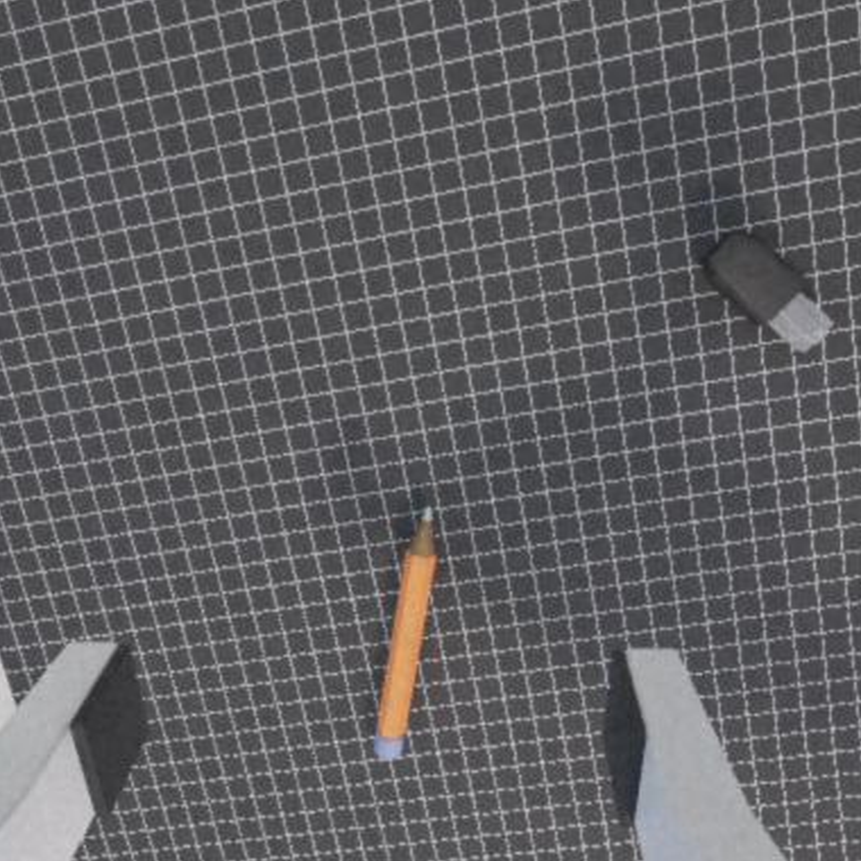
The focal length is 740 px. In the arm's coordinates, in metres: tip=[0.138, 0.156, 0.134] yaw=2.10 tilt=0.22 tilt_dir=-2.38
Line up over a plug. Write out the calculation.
Plug: at (764, 288)
Spot straight below the gripper: (436, 481)
Error right in the image: about 0.096 m
Error up in the image: about 0.063 m
Image right, in the arm's axes = (cos(yaw), sin(yaw)) = (cos(2.10), sin(2.10)) = (-0.505, 0.863)
Image up, in the arm's axes = (-sin(yaw), cos(yaw)) = (-0.863, -0.505)
Move = error right * image right + error up * image up = 0.096 * (-0.505, 0.863) + 0.063 * (-0.863, -0.505) = (-0.103, 0.051) m
Target = tip + move = (0.138, 0.156) + (-0.103, 0.051) = (0.035, 0.207) m
Distance to move = sqrt((-0.103)^2 + 0.051^2) = 0.115 m
Already lined up (within 0.02 m)? 0.115 >= 0.02, so no
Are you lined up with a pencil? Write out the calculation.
Pencil: at (406, 642)
Spot straight below the gripper: (436, 481)
Error right in the image: about -0.010 m
Error up in the image: about -0.054 m
Image right, in the arm's axes = (cos(yaw), sin(yaw)) = (cos(2.10), sin(2.10)) = (-0.505, 0.863)
Image up, in the arm's axes = (-sin(yaw), cos(yaw)) = (-0.863, -0.505)
Move = error right * image right + error up * image up = -0.010 * (-0.505, 0.863) + (-0.054) * (-0.863, -0.505) = (0.052, 0.019) m
Target = tip + move = (0.138, 0.156) + (0.052, 0.019) = (0.190, 0.175) m
Distance to move = sqrt(0.052^2 + 0.019^2) = 0.055 m
Lined up (within 0.02 m)? 0.055 >= 0.02, so no
